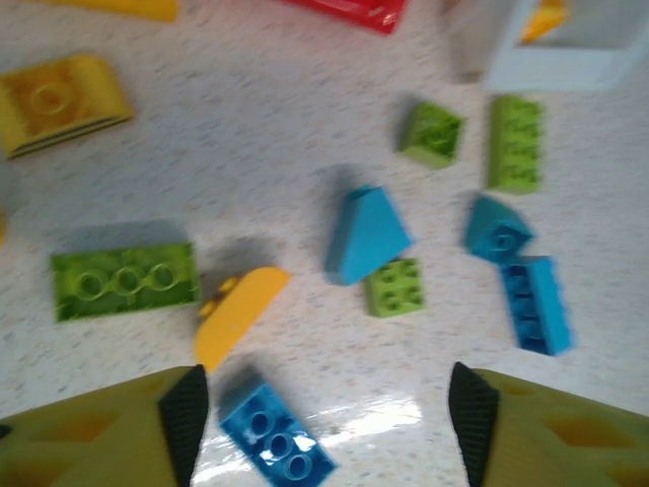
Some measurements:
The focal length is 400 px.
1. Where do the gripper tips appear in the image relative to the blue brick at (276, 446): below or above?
Above.
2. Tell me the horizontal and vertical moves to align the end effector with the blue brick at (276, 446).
Left by 1.1 inches and down by 4.6 inches.
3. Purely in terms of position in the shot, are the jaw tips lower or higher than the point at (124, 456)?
Higher.
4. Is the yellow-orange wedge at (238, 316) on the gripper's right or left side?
Left.
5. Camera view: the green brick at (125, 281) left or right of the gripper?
Left.
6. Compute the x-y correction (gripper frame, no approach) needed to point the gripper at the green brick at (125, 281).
Left by 3.9 inches and down by 1.2 inches.
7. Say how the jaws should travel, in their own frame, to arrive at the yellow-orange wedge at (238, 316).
Left by 1.8 inches, down by 1.8 inches and forward by 3.5 inches.
